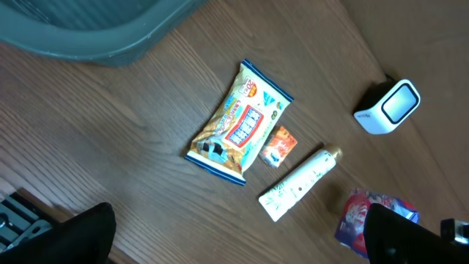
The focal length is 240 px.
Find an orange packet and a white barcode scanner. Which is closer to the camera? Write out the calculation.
Orange packet: pixel (281, 144), depth ~ 49.7 cm
White barcode scanner: pixel (390, 102), depth ~ 55.0 cm
Depths: 49.7 < 55.0
Closer: orange packet
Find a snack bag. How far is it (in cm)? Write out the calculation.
Position in the image: (227, 144)
Edge pixels: (212, 173), (266, 78)
Span in the image = sqrt((266 - 212)**2 + (173 - 78)**2) = 109 px
Physical span ~ 21.4 cm
Distance from the camera = focal length * physical span / span in the image = 240 * 21.4 / 109 = 47.1 cm
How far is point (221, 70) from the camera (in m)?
0.472
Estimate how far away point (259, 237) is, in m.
0.518
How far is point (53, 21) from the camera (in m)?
0.366
